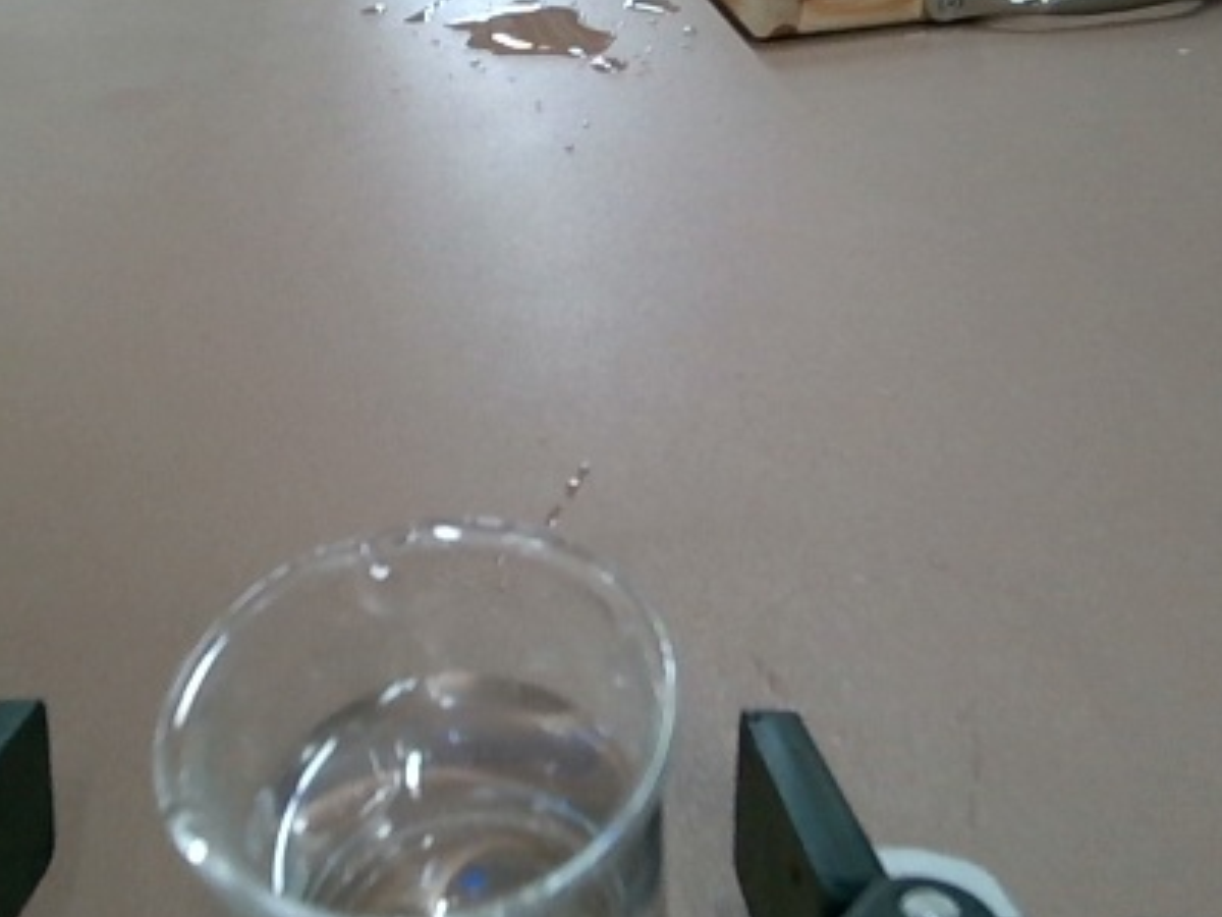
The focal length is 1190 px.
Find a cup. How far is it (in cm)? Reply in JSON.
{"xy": [417, 735], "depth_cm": 17.6}
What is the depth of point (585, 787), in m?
0.165
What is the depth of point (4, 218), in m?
0.355
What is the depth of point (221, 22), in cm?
50.5
